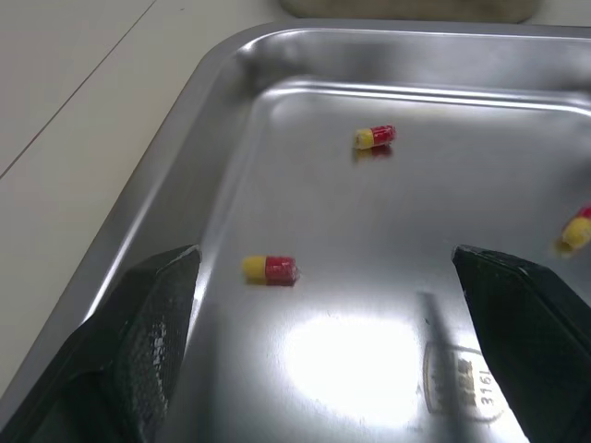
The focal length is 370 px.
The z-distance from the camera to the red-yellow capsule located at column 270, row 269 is 122 millimetres.
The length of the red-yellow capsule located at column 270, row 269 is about 19 millimetres.
